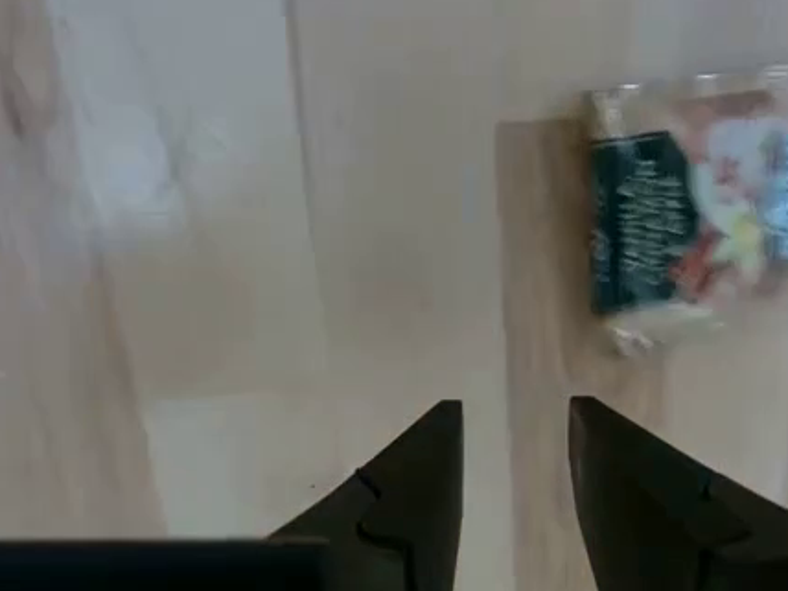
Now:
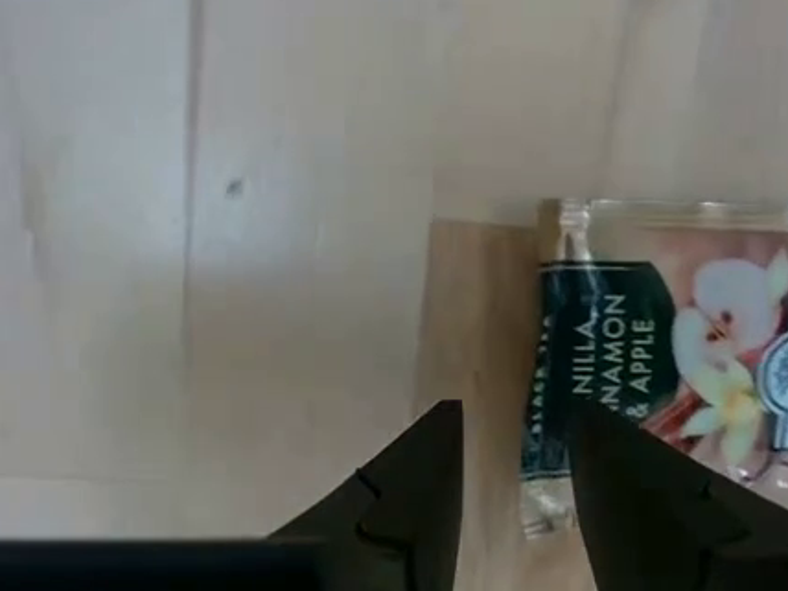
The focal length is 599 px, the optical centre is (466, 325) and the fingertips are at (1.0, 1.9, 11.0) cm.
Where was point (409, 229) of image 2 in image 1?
[480, 129]
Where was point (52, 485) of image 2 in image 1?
[226, 400]
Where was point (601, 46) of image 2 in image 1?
out of view
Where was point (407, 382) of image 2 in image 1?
[496, 258]
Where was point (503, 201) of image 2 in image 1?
[550, 97]
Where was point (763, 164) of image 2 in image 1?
[740, 37]
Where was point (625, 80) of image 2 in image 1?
out of view
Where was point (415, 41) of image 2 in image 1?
out of view
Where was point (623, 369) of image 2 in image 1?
[660, 218]
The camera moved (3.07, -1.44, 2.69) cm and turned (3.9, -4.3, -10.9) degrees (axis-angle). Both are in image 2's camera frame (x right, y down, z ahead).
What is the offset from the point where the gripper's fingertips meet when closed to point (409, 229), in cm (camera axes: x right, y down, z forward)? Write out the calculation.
Match in image 1: (480, 129)
Lens distortion: small
With the camera's turn undone = (480, 129) rotated by (-3.9, 4.3, 10.9) degrees = (557, 182)
Shift in x = 557 − 409 = 148 px
Pixels from centre = 557 − 466 = 91 px
Depth = (focal length × move right − pixels from centre × move ahead) / shift = (599 × 3.07 − 91 × 2.69) / 148 = (1838.93 − 244.79) / 148 = 1594.14 / 148 = 10.8 cm
Right of the camera = (x − centre x) × depth / focal length = (409 − 466) × 10.8 / 599 = -1.0 cm
Down from the camera = (y − centre y) × depth / focal length = (229 − 325) × 10.8 / 599 = -1.7 cm
Offset = (right, down, depth) − fingertips = (-1.0, -1.7, 10.8) − (1.0, 1.9, 11.0) = (-2.0, -3.6, -0.2) cm
Would the fingertips close on that exact spot? no
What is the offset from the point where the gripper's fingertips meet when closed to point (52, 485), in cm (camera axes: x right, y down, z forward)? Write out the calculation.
Match in image 1: (226, 400)
Lens distortion: small
With the camera's turn undone = (226, 400) rotated by (-3.9, 4.3, 10.9) degrees = (261, 397)
Shift in x = 261 − 52 = 209 px
Pixels from centre = 261 − 466 = -205 px
Depth = (focal length × move right − pixels from centre × move ahead) / shift = (599 × 3.07 − (-205) × 2.69) / 209 = (1838.93 − (-551.45)) / 209 = 2390.38 / 209 = 11.4 cm
Right of the camera = (x − centre x) × depth / focal length = (52 − 466) × 11.4 / 599 = -7.9 cm
Down from the camera = (y − centre y) × depth / focal length = (485 − 325) × 11.4 / 599 = 3.0 cm
Offset = (right, down, depth) − fingertips = (-7.9, 3.0, 11.4) − (1.0, 1.9, 11.0) = (-8.9, 1.1, 0.4) cm
Would the fingertips close on that exact spot? no
